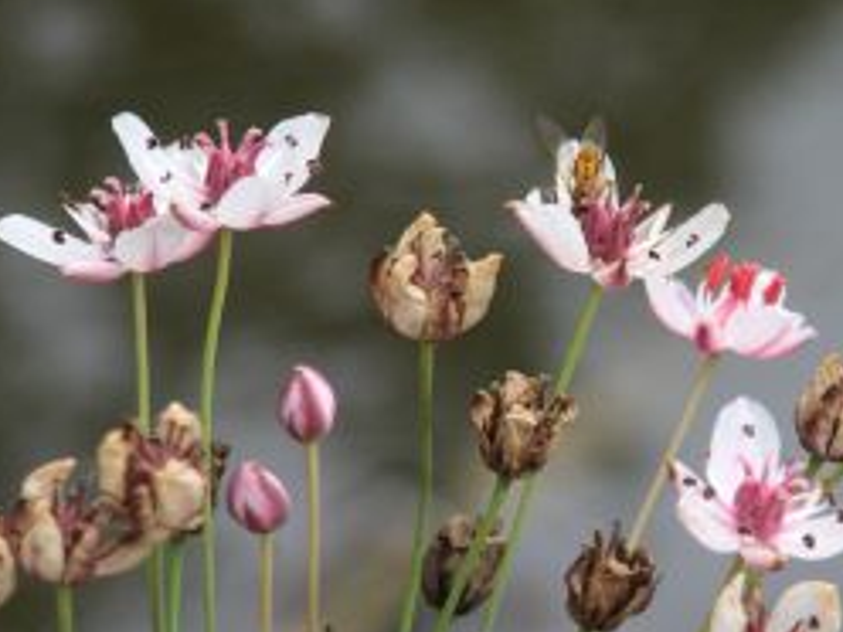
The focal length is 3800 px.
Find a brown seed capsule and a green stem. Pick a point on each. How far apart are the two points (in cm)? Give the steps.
Brown seed capsule: at (433, 283), depth ≈ 43.0 cm
Green stem: at (525, 507), depth ≈ 44.3 cm
Offset across the image ≈ 2.8 cm
Depth offset = 44.3 - 43.0 = 1.3 cm
Straight-line distance = sqrt(offset across the image^2 + depth offset^2) = sqrt(2.8^2 + 1.3^2) = 3.1 cm
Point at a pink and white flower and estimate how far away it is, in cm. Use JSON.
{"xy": [766, 497], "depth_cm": 41.9}
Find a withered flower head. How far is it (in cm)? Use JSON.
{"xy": [69, 531], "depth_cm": 40.1}
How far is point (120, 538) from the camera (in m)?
0.401
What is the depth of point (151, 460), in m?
0.400
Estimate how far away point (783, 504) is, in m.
0.419
